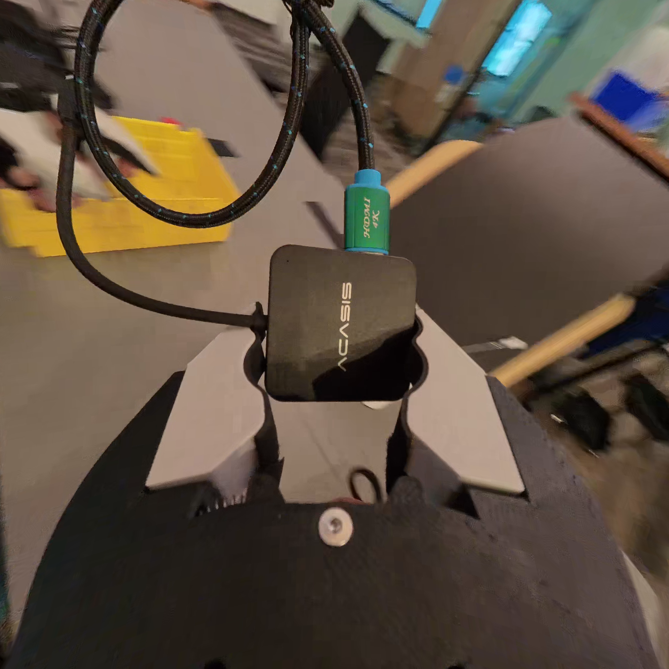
In camera coordinates, the surface at column 278, row 168 has a depth of 4.5 inches.
Of the surface at column 315, row 319 and the surface at column 640, row 213, the one farther from the camera is the surface at column 640, row 213.
The camera sees the surface at column 101, row 627 at a depth of 1.5 inches.
The estimated depth of the surface at column 55, row 506 from the camera is 10.8 inches.
From where the picture was taken, the surface at column 240, row 501 is about 2.8 inches away.
From the viewpoint of this photo, the surface at column 337, row 466 is 15.9 inches away.
